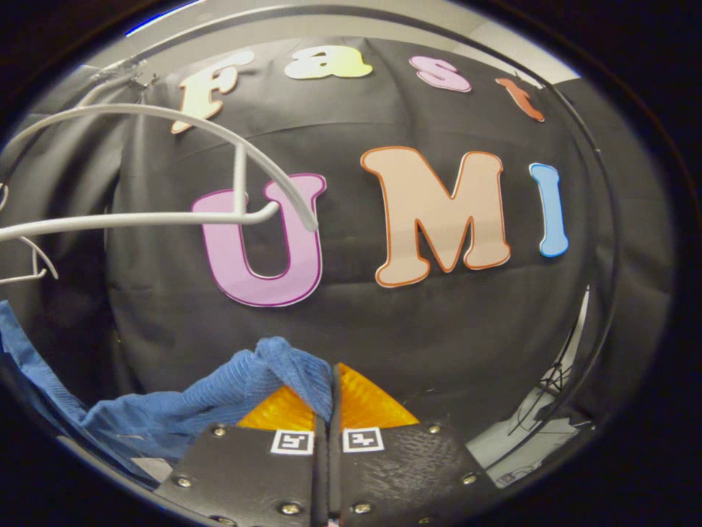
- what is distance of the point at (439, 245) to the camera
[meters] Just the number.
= 0.46
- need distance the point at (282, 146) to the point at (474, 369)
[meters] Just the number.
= 0.76
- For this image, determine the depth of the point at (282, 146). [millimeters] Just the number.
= 424
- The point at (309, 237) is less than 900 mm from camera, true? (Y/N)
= Y.
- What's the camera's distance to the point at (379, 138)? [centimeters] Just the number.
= 43
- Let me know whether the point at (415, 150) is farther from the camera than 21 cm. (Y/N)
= Y.
